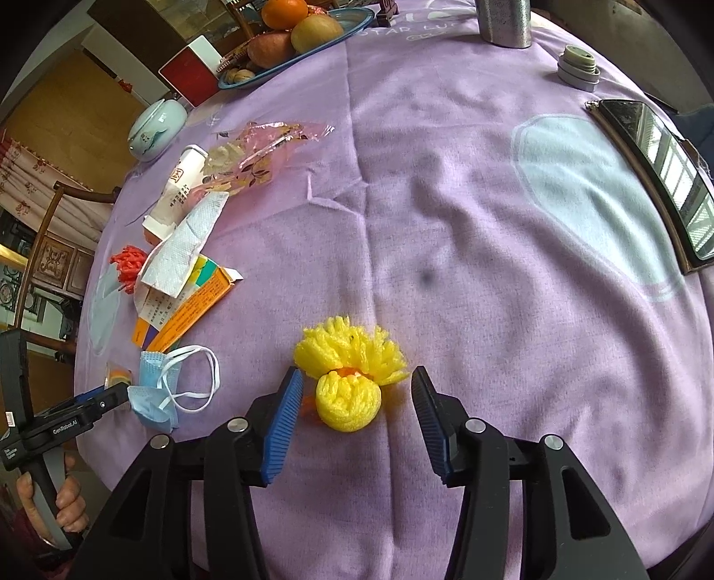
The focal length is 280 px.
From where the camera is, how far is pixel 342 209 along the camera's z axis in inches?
6.76

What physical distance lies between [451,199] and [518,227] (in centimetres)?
4.2

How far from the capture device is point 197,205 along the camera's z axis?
0.17 m

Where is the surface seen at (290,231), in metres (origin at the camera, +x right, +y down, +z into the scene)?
(-0.047, -0.050, 0.181)

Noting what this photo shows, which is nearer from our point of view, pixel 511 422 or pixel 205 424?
pixel 511 422

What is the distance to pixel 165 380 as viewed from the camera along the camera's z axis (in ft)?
0.47

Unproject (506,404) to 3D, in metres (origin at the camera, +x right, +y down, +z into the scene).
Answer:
(0.069, 0.047, 0.109)

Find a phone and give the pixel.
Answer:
(656,169)

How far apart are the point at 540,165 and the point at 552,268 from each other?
0.07m

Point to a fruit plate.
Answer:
(357, 22)

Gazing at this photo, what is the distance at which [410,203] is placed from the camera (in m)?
0.16

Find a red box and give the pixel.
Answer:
[192, 75]

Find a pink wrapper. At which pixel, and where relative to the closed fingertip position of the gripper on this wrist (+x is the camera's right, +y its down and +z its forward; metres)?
(263, 151), offset (-0.071, -0.148, 0.042)

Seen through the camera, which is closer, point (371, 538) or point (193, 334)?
point (371, 538)

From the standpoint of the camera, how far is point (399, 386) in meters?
0.13

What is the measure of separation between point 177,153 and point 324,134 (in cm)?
32.2

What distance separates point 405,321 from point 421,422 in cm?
5.6

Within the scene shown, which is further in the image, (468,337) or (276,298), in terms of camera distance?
(276,298)

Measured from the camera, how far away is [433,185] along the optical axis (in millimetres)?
154

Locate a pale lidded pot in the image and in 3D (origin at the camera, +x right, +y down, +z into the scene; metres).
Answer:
[156,130], at (-0.366, -0.313, 0.317)

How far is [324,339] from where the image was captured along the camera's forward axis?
4.67 inches

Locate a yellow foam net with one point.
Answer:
[350, 374]

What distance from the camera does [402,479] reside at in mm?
115
